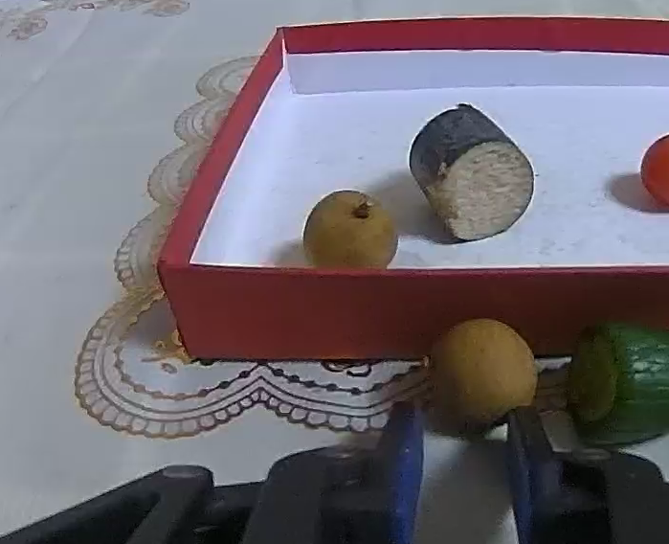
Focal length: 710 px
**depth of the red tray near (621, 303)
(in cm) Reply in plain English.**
The red tray near (621, 303) sits about 16.4 cm away.

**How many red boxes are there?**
One

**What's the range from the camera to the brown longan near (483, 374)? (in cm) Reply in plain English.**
The depth is 15.6 cm.

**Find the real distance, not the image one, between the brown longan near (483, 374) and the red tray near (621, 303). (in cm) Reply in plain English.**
It's about 4.0 cm.

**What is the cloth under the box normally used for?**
Covering a table

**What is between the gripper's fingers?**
A round, yellowish-brown fruit is between the gripper's fingers.

